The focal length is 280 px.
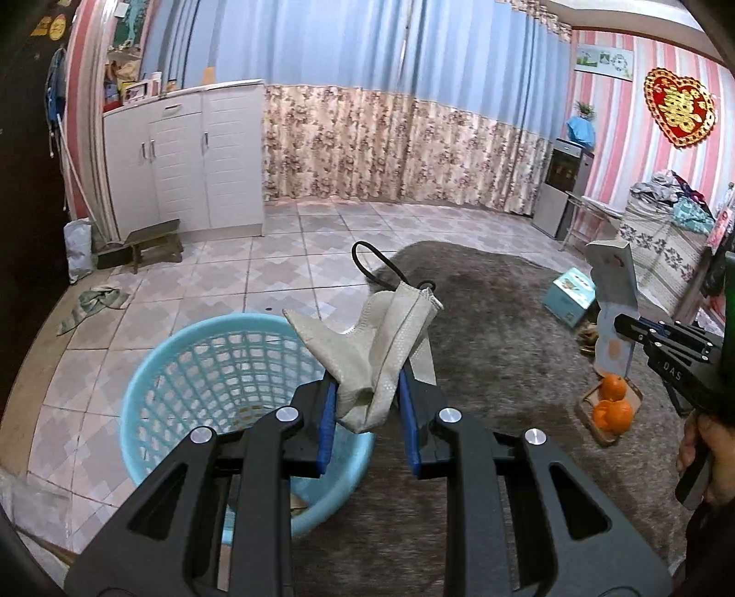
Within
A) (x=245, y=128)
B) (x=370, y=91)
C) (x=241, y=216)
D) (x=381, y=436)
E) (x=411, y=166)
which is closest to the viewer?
(x=381, y=436)

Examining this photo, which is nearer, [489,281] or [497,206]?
[489,281]

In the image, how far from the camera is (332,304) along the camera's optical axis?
3.834 feet

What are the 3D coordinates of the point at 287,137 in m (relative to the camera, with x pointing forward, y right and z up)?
(1.830, -0.590, 1.156)

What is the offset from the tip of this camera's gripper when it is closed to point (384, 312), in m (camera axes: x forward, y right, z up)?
(0.000, 0.008, 0.026)

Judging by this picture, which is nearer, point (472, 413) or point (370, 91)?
point (472, 413)

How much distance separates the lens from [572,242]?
232.3cm

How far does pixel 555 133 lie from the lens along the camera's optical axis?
2170 mm

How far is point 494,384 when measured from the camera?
0.270 metres

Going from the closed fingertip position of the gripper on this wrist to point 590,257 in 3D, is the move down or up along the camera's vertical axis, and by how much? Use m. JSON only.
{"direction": "up", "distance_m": 0.064}

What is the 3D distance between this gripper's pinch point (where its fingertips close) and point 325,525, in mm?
148

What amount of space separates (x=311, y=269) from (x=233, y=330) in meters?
1.081

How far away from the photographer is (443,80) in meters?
1.785

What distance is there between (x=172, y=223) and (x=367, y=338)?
164.7 centimetres

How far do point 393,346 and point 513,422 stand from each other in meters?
0.207

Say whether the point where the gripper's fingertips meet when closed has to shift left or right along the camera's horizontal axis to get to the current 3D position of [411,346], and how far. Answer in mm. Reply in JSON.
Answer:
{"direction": "right", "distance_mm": 19}

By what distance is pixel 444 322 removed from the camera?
1.130 ft

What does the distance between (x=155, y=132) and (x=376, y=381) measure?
170.3 centimetres

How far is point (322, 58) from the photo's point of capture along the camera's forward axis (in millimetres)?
1502

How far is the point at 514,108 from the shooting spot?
200.7 cm

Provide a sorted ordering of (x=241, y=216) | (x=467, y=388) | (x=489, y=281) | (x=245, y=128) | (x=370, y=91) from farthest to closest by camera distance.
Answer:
1. (x=370, y=91)
2. (x=241, y=216)
3. (x=245, y=128)
4. (x=489, y=281)
5. (x=467, y=388)

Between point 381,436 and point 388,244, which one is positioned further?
point 388,244

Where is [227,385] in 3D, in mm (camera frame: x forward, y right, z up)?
(343, -192, -126)

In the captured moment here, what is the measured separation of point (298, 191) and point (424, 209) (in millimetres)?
1075

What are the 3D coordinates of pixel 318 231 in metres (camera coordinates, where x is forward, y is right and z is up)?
(1.736, -0.305, 0.385)

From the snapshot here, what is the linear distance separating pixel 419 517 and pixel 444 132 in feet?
8.355

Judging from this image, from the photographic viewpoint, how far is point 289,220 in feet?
6.029
